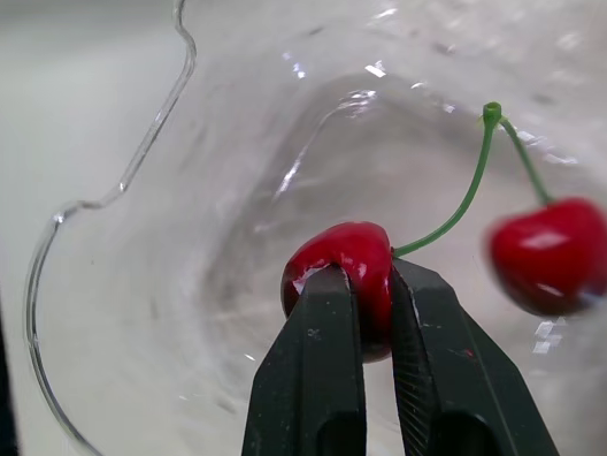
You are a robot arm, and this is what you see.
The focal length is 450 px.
Question: Give me the difference in range between point (392, 103) and point (377, 261), the first being farther. I need it in millimeters.
Answer: 85 mm

Question: Give me the difference in range between point (351, 185) and point (588, 164), the first being farther. I need it in millimeters.
Answer: 29 mm

Question: How far is point (301, 221) from me, looking through this camera? I need it in millimeters.
Answer: 182 mm

Question: What's the 3D distance point (588, 164) to point (351, 185)? I need it in millimeters.
Answer: 84 mm

Question: From where this photo was taken, how far away is point (432, 169)? I need it in millimeters.
Answer: 168 mm

Question: Tell me how far it is between point (377, 261) and point (301, 221). I need it in millimeters.
Answer: 94 mm

Question: How far back from the lens is point (354, 112)? I need it in millimeters.
Answer: 179 mm

Question: How much distance lies between point (432, 169) and point (354, 112), point to point? I need it in millimeters.
Answer: 39 mm

